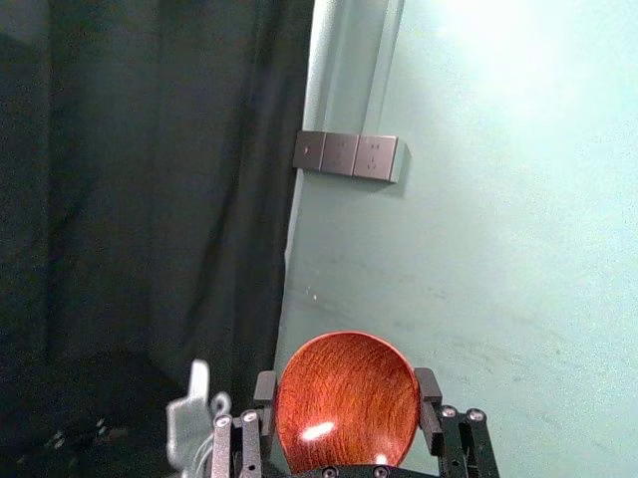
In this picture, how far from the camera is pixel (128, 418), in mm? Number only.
662
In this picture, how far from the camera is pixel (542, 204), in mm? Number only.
638
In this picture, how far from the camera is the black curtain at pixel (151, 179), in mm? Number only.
784
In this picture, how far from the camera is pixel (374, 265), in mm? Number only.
833
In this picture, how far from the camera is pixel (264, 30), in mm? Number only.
813
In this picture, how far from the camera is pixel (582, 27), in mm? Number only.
596
